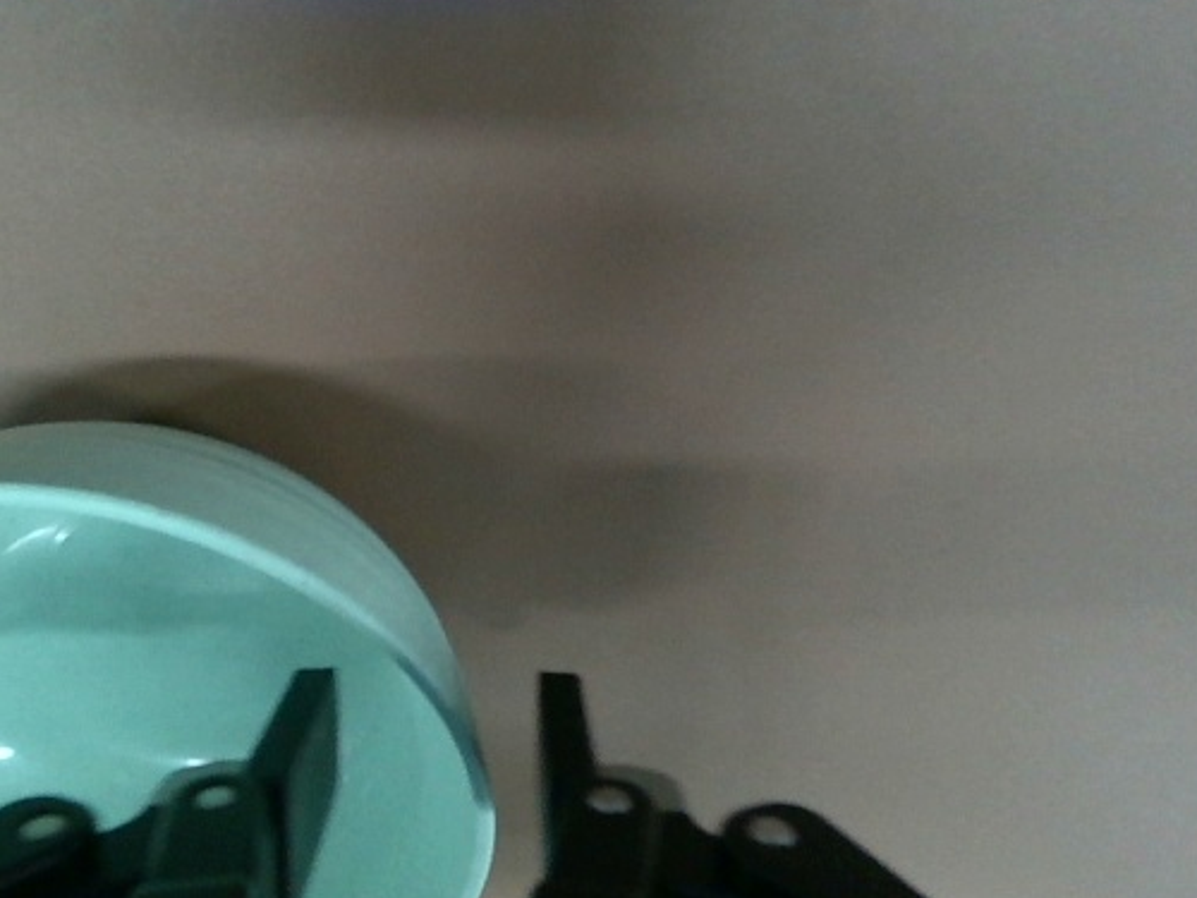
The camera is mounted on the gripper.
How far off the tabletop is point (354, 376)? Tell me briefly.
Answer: Measured up from the tabletop, point (354, 376) is at 0.0 cm.
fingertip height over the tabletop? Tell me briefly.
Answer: The fingertips are 3.8 cm off the tabletop.
